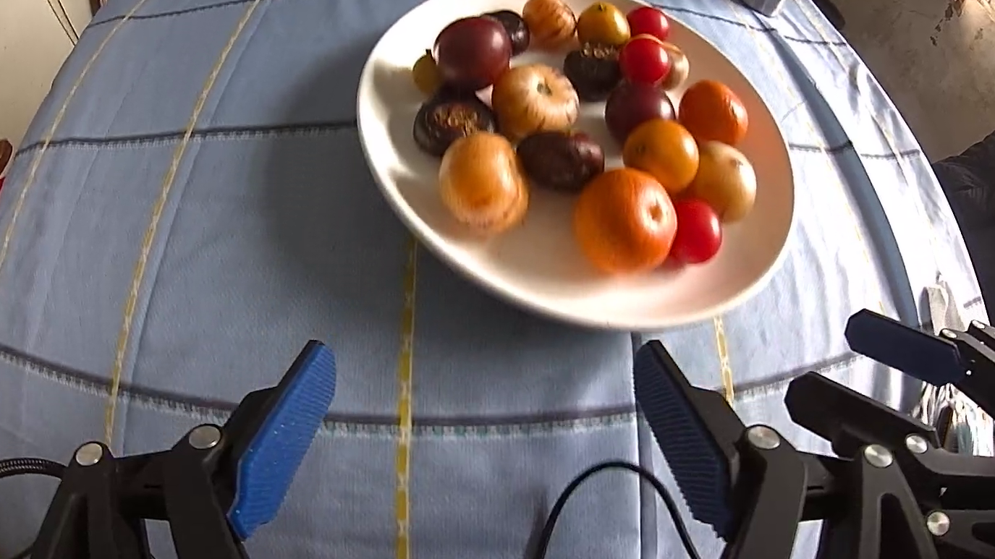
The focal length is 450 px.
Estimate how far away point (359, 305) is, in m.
0.200
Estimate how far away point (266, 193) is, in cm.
22.5
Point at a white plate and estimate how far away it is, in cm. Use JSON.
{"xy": [769, 218], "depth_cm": 21.2}
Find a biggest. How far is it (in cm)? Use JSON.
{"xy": [624, 221], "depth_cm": 17.6}
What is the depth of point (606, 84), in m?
0.250
